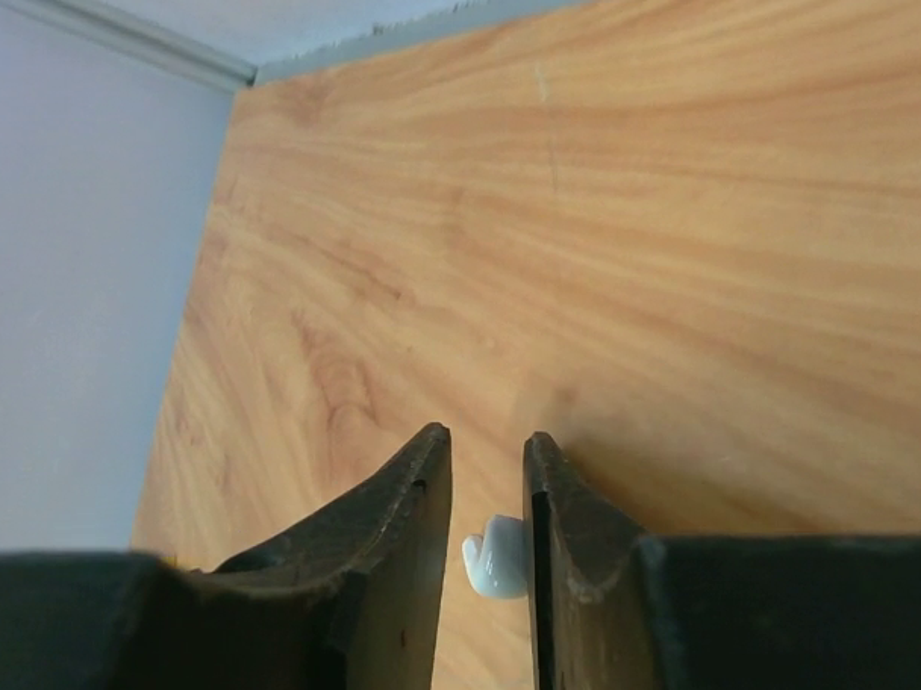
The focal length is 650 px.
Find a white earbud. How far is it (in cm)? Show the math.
Pixel: (494, 553)
Edges: (494, 516), (494, 596)
Span in pixels = 596 - 516 = 80 px
Actual span: about 1.7 cm
Depth = focal length * actual span / span in pixels = 650 * 1.7 / 80 = 13.8 cm
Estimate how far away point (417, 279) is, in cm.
22.4
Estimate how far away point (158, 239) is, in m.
0.64
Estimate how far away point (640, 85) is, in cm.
15.0
